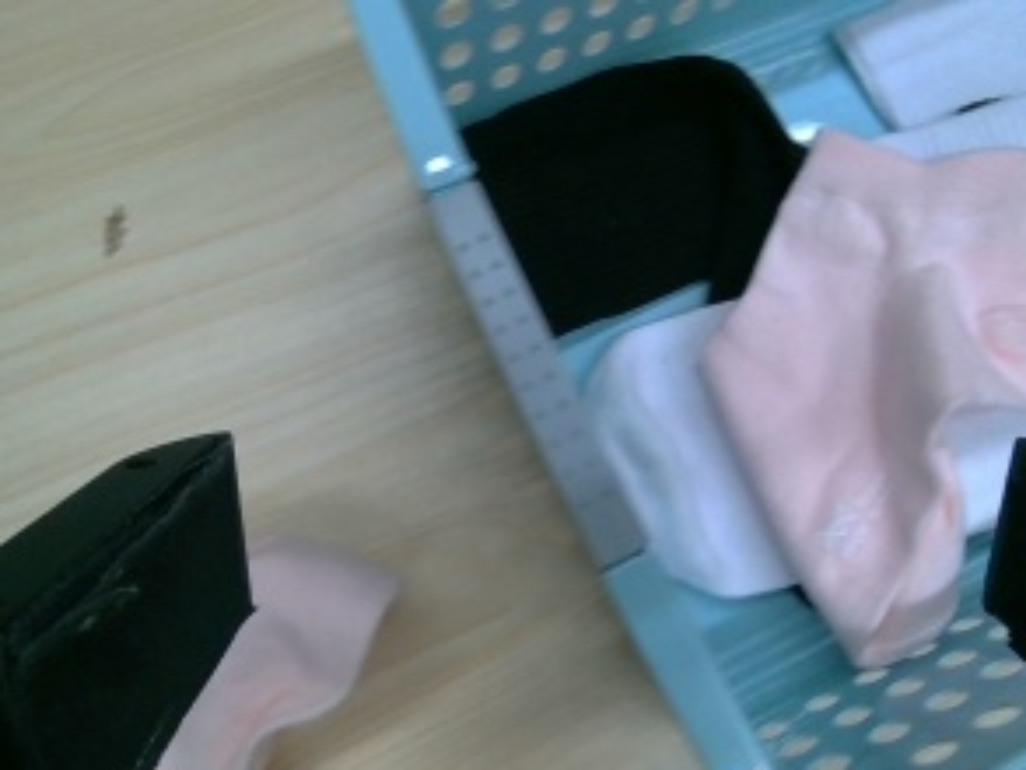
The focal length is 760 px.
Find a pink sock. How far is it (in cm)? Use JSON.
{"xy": [919, 313], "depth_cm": 20.1}
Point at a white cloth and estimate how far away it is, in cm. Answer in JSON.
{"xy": [940, 54], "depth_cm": 25.3}
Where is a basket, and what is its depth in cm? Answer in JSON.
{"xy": [849, 754], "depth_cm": 16.0}
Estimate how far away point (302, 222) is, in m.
0.233
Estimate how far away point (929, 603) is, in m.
0.189
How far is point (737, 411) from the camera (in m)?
0.205
